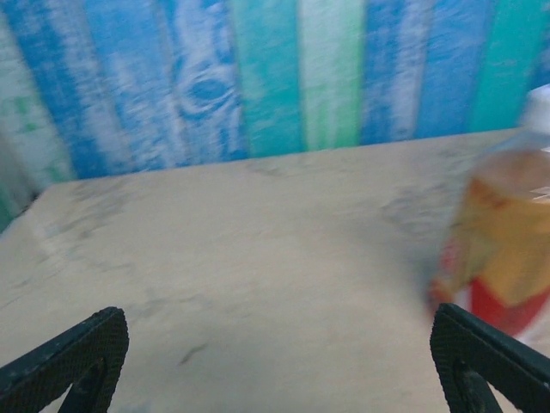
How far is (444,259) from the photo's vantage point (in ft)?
0.832

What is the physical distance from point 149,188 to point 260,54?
0.253m

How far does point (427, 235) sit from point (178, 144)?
1.283ft

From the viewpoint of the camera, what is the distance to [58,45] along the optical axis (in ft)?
1.472

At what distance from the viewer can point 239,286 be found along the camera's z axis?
323 millimetres

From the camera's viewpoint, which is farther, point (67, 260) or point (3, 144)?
point (3, 144)

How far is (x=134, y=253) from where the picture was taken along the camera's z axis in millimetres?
375

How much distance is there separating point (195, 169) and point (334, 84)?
25.4cm

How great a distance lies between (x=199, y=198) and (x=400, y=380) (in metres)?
0.324

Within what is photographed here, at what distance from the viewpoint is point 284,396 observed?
235 mm

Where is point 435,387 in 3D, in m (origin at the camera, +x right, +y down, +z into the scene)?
(0.111, 0.126, 0.232)

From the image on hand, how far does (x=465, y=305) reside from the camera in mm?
234

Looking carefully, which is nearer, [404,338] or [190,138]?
[404,338]

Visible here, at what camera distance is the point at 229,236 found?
15.23 inches

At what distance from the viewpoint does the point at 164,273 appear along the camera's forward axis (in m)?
0.345

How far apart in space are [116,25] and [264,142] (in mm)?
262

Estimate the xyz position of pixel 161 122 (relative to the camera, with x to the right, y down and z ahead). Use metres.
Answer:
(-0.179, -0.131, 0.519)

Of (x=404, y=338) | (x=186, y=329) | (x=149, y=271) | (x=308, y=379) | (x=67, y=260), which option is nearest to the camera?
(x=308, y=379)

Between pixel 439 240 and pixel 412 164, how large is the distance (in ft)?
0.558

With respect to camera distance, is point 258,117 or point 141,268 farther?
point 258,117

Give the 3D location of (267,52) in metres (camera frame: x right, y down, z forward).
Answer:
(-0.013, -0.223, 0.484)

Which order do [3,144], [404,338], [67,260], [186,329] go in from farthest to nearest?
[3,144], [67,260], [186,329], [404,338]

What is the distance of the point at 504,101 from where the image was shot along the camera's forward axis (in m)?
0.561
